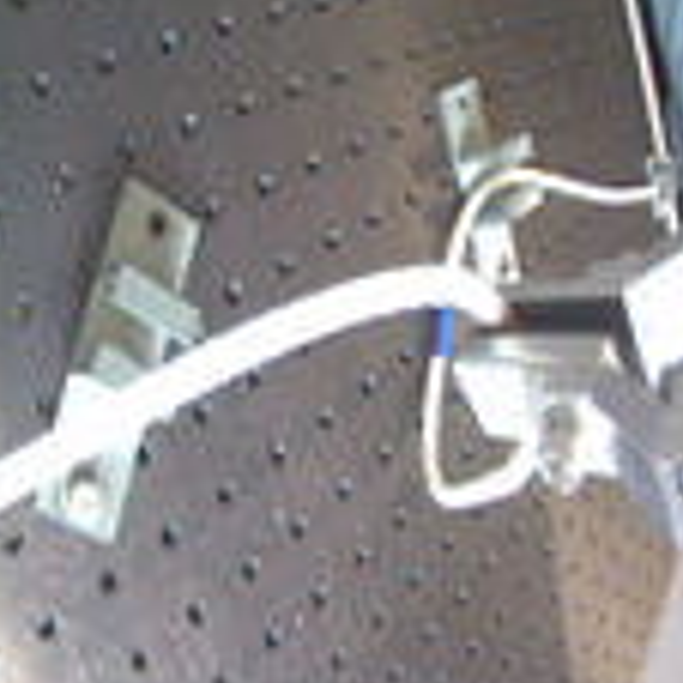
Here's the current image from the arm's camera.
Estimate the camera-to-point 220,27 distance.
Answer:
approximately 9.6in
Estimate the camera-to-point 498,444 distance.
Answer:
approximately 13.6in
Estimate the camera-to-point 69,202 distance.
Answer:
approximately 8.0in
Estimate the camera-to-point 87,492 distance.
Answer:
approximately 7.8in
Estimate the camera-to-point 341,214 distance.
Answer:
approximately 11.0in
